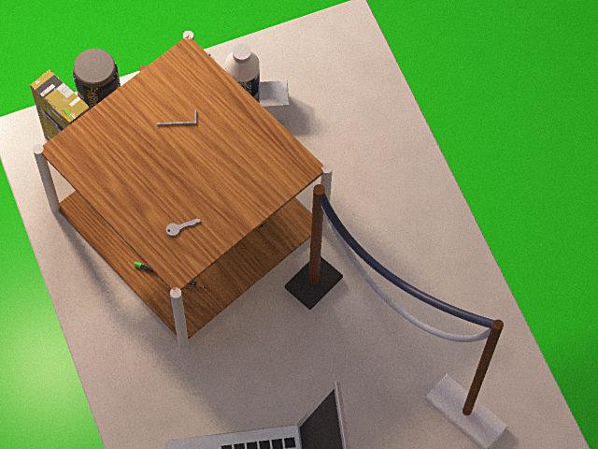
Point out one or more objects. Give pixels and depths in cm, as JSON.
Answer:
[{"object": "bottle", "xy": [244, 68], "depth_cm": 246.1}, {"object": "cube", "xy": [275, 98], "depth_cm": 249.6}]

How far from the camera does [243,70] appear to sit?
2463 mm

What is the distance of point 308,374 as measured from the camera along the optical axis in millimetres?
2344

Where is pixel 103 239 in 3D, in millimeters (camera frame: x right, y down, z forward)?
(-312, 25, 2428)

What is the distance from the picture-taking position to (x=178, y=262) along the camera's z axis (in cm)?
219.9

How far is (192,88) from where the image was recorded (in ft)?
7.622

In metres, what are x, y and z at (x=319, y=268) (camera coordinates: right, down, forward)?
(0.031, 0.068, 2.346)

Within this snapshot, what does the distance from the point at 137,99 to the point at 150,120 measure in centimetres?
4.1

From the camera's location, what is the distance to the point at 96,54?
96.23 inches

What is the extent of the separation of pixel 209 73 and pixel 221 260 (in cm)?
30.0

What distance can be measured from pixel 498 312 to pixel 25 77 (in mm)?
1548

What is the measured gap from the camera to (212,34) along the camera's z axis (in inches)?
140.85

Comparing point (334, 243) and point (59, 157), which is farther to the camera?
point (334, 243)

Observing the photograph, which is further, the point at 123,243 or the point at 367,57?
the point at 367,57

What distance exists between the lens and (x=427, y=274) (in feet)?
7.936

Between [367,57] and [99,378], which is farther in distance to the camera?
[367,57]

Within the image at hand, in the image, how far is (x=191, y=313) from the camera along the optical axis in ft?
7.794

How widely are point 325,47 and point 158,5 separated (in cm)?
110.3
